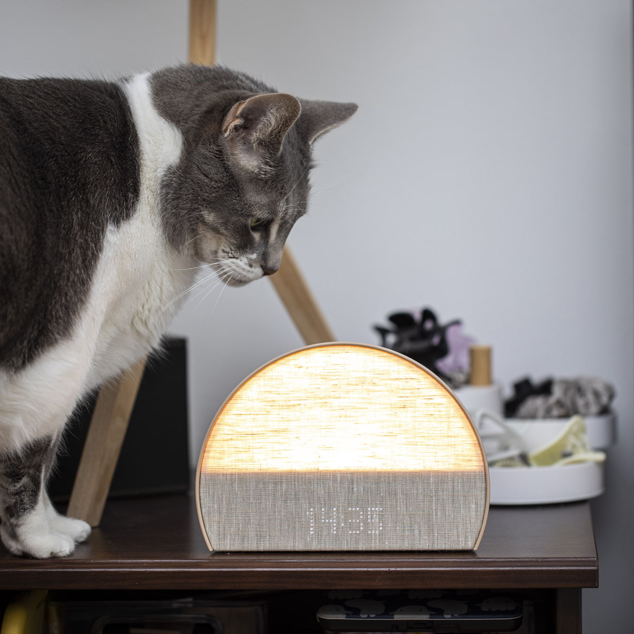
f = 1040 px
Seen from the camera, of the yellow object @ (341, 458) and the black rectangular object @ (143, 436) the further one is the black rectangular object.
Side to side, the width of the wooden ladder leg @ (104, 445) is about 2.6 centimetres.
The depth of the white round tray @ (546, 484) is 78.3 centimetres.
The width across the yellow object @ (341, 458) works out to 17.9 centimetres.
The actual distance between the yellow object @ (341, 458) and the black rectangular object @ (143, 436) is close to 26.8 centimetres.
